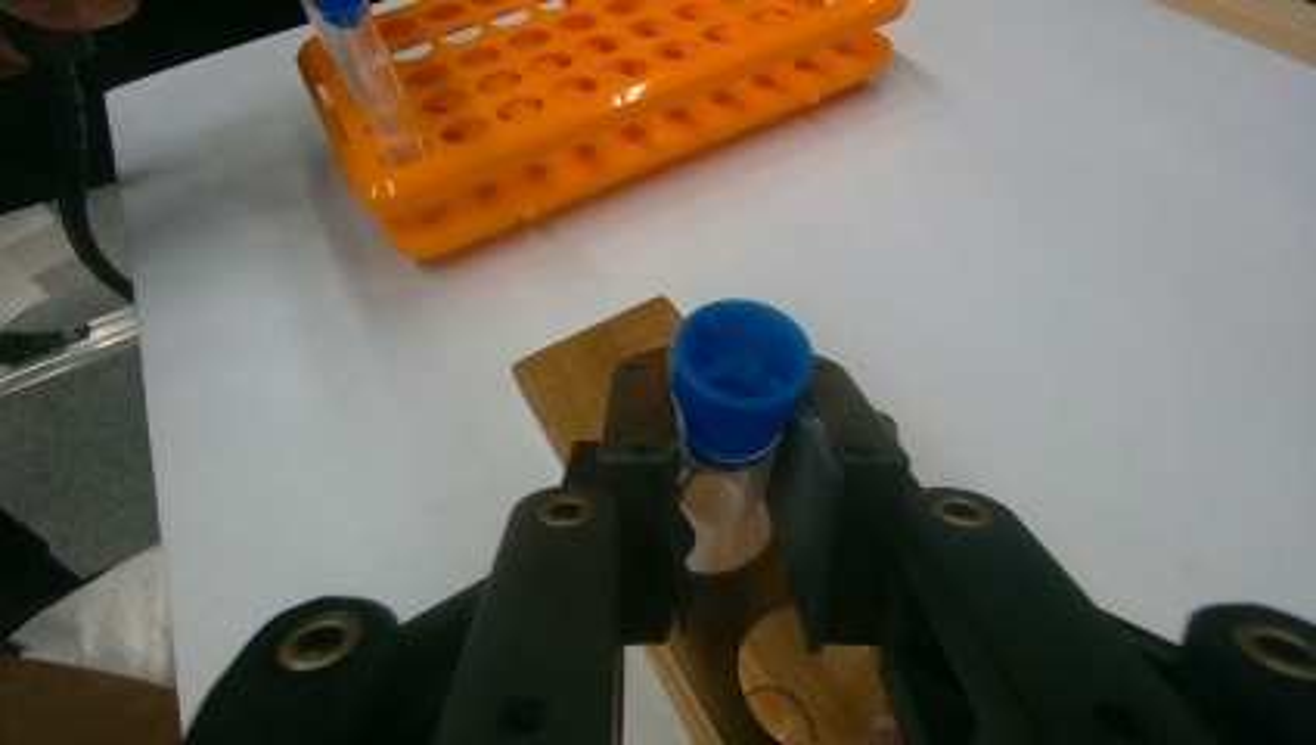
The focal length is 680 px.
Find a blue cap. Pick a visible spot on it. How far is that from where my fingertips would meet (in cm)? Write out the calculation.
Where the fingertips would meet: at (710, 411), depth ≈ 11.2 cm
Blue cap: at (743, 374), depth ≈ 7.7 cm
Forward = object depth - fingertip depth = 7.7 - 11.2 = -3.5 cm
Right of the fingertips ≈ 0.1 cm
Down from the fingertips ≈ -0.6 cm
Straight-line distance = √(forward² + right² + down²) = √((-3.5)² + 0.1² + (-0.6)²) = 3.6 cm
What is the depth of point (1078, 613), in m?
0.054
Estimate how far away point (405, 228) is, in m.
0.250
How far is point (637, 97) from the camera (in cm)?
25.4
